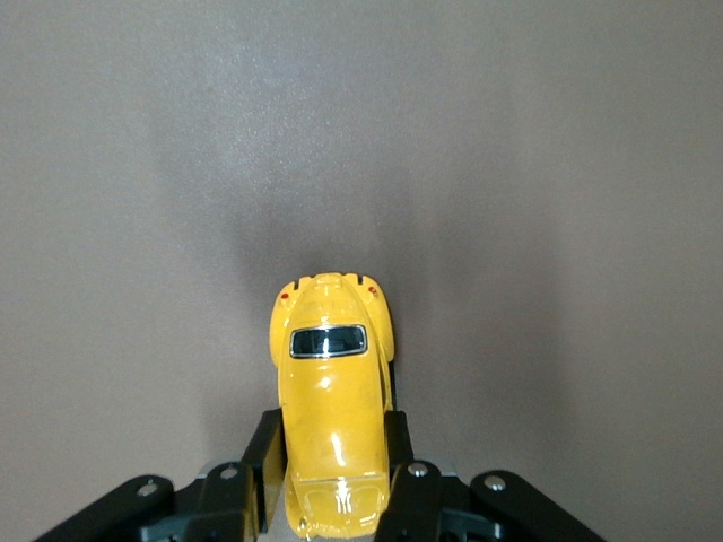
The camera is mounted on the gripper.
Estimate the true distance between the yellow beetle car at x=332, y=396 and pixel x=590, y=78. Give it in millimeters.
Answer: Roughly 160 millimeters.
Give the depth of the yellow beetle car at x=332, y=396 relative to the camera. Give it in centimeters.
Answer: Roughly 14.7 centimeters.
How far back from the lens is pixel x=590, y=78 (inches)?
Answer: 6.9 inches, roughly.
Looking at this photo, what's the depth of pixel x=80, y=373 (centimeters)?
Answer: It's roughly 17.9 centimeters from the lens.
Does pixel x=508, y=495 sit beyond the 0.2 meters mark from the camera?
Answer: No
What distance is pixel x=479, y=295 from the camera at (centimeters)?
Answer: I'd say 18.3 centimeters.
